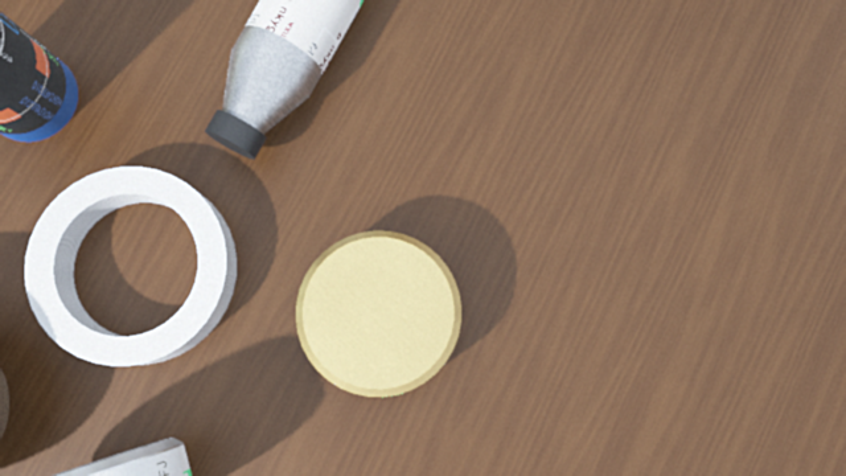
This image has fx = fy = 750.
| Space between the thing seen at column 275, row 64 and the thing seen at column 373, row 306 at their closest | 65 mm |
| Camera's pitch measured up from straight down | 9 degrees |
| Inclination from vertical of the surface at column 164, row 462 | 22 degrees |
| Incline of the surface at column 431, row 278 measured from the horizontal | 0 degrees |
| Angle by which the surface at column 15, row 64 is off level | 90 degrees |
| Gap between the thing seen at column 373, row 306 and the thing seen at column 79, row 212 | 41 mm |
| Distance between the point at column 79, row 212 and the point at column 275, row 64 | 131 mm |
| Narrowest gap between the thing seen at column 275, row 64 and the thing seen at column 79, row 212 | 29 mm |
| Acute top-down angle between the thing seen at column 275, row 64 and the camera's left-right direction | 63 degrees |
